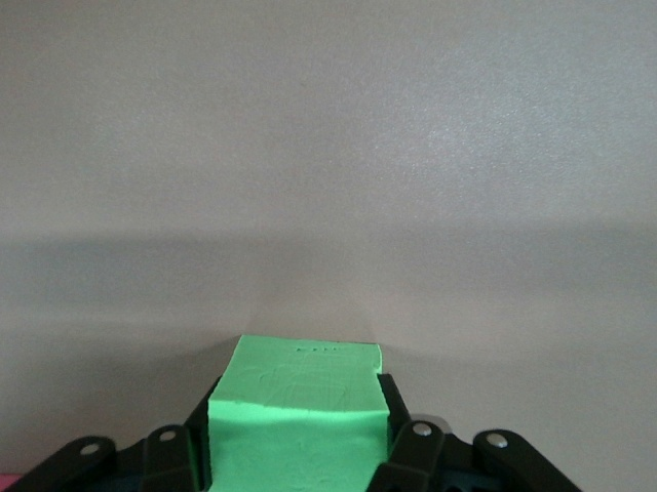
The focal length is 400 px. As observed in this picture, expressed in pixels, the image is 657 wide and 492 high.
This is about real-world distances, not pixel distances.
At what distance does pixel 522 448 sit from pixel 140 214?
0.161m

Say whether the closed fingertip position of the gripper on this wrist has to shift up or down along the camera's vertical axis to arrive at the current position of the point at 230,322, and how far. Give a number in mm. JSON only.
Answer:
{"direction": "up", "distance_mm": 27}

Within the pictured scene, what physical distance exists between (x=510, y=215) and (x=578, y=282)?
0.045m

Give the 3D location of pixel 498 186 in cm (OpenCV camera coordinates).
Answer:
(7.2, -2.7, 17.1)

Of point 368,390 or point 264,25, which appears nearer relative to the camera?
point 368,390

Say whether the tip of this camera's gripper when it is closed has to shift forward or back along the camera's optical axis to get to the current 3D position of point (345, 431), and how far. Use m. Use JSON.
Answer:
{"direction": "back", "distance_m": 0.044}

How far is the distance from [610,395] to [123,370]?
227mm

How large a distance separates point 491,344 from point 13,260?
0.215m

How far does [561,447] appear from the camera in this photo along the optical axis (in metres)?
0.190

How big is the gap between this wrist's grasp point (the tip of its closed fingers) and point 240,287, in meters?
0.052

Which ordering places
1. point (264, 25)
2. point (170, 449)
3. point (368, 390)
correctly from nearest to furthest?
point (170, 449) < point (368, 390) < point (264, 25)

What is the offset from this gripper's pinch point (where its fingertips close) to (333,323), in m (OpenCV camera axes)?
(0.012, -0.026, 0.014)

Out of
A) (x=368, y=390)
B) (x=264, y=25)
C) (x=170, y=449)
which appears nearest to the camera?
(x=170, y=449)

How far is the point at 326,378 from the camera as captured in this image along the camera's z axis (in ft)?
0.463

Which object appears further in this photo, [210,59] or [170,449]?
[210,59]

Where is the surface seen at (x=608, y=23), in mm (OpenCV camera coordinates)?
(115, -93, 164)

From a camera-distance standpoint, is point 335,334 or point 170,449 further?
point 335,334

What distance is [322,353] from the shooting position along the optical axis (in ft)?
0.541

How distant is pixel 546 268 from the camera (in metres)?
0.177

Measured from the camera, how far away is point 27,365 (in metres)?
0.177

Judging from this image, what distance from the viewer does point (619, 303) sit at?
0.590 ft

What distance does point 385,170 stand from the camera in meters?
0.169

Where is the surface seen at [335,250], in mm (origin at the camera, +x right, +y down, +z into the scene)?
(2, 1, 173)

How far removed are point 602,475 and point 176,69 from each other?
271 mm

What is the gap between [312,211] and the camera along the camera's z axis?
0.559 feet

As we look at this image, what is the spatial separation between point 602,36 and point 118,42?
0.199m

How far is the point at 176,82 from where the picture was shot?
0.162 metres
